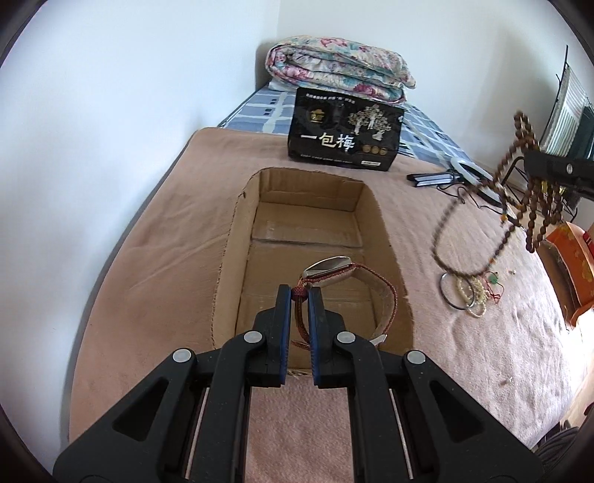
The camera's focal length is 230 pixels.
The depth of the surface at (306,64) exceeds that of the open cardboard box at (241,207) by 56.5 centimetres.
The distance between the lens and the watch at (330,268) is 12.5 centimetres.
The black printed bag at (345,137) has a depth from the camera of 41.9 centimetres.
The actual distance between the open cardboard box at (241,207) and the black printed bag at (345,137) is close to 27.4 centimetres.
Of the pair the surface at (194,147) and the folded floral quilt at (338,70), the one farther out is the folded floral quilt at (338,70).
